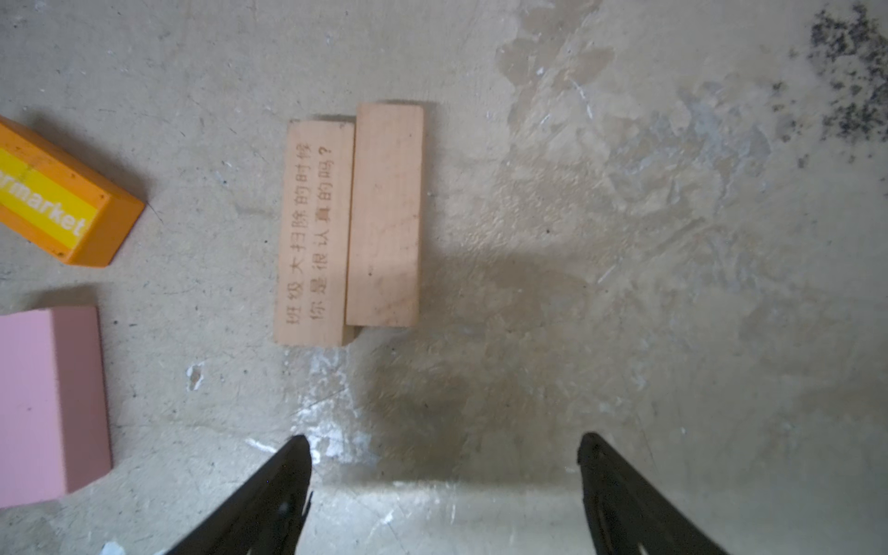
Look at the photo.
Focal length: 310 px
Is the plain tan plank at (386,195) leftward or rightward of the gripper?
left
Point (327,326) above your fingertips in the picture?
yes
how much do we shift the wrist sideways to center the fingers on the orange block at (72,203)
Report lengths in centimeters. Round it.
left by 13
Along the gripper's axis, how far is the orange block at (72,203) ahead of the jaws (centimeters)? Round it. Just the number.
5
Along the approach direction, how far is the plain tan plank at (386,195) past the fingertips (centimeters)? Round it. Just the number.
5
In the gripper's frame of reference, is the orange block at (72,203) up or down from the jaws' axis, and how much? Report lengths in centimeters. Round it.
up by 6
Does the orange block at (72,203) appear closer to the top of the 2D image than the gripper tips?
yes
